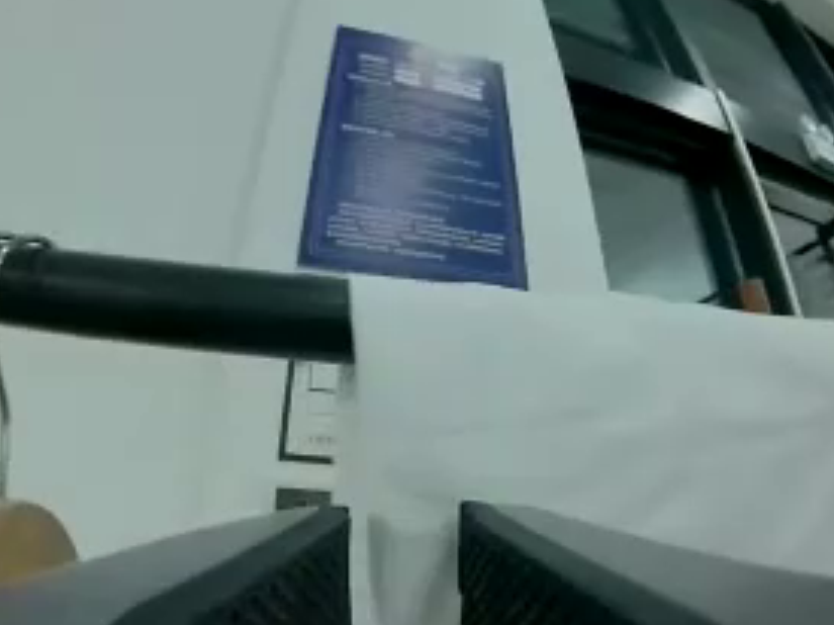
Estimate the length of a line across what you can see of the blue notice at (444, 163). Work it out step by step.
Actual size ≈ 29.1 cm
Edges: (316, 145), (514, 174)
Apparent size = sqrt((514 - 316)^2 + (174 - 145)^2) = 200 px
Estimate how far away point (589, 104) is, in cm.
132.2
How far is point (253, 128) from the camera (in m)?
0.595
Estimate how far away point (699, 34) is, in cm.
216.3
